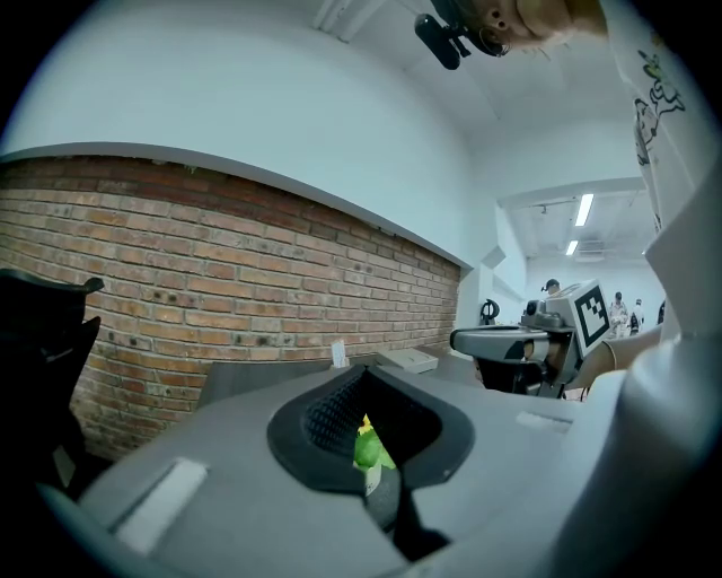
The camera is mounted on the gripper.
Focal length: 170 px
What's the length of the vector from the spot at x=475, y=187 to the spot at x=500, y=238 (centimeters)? 61.5 cm or so.
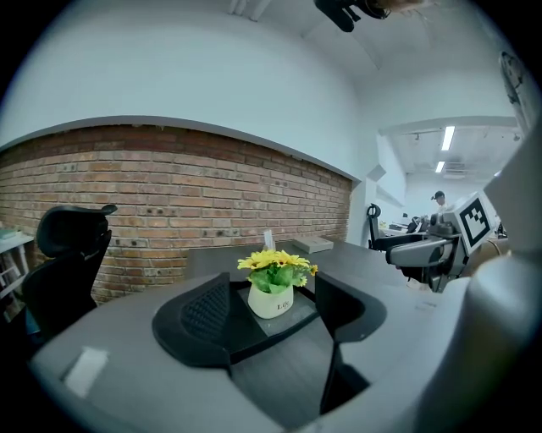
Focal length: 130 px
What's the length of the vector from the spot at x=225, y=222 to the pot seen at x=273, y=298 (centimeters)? 56.6 cm or so.
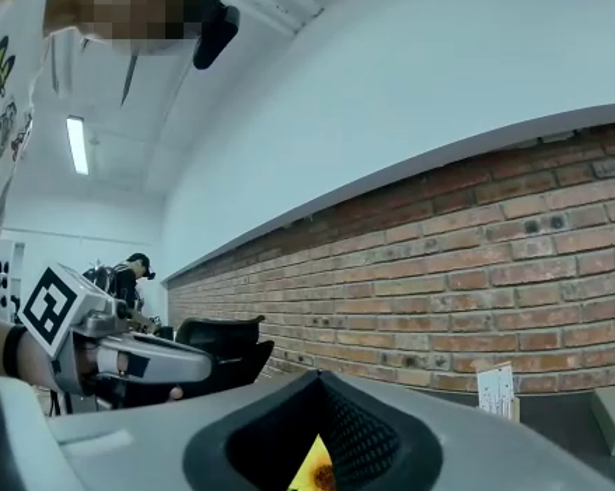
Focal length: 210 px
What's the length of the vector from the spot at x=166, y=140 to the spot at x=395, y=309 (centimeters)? 319.4 cm or so.
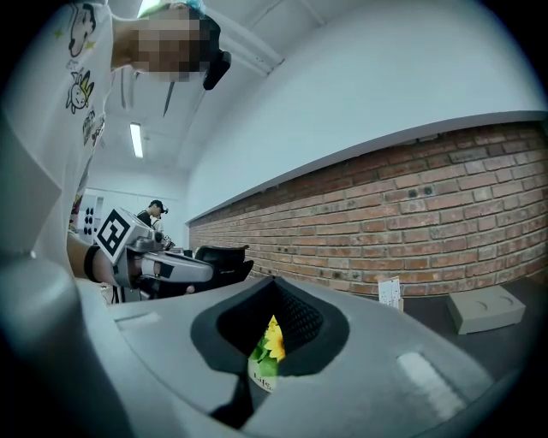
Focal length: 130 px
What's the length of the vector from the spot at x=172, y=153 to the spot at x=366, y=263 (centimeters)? 405.1 cm or so.
